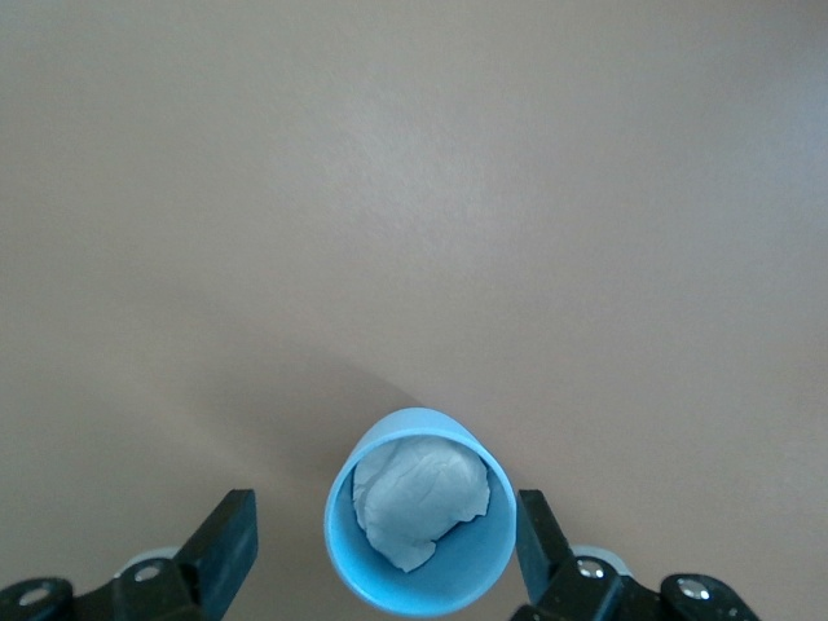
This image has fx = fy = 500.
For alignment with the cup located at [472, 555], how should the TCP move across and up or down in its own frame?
Right by 36 mm and down by 55 mm.
